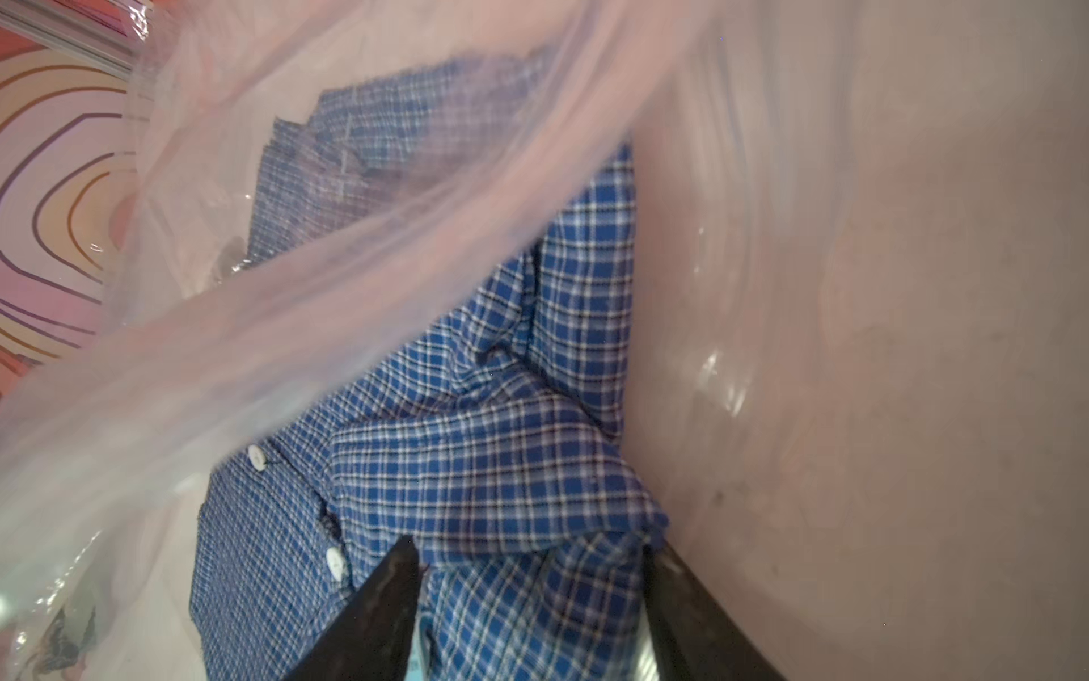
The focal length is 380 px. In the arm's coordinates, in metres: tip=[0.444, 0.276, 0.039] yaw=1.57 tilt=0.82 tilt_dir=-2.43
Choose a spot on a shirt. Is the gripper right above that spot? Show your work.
Shirt: at (471, 442)
Spot straight below the gripper: (534, 558)
Gap right in the image: about -0.024 m
Gap up in the image: about 0.025 m
Image right, in the arm's axes = (cos(yaw), sin(yaw)) = (cos(1.57), sin(1.57)) = (0.001, 1.000)
Image up, in the arm's axes = (-sin(yaw), cos(yaw)) = (-1.000, 0.001)
Move = gap right * image right + gap up * image up = -0.024 * (0.001, 1.000) + 0.025 * (-1.000, 0.001) = (-0.025, -0.024) m
Goal = tip + move = (0.444, 0.276) + (-0.025, -0.024) = (0.419, 0.252) m
Distance to move = sqrt((-0.025)^2 + (-0.024)^2) = 0.035 m
Lined up (within 0.02 m)? 0.035 >= 0.02, so no
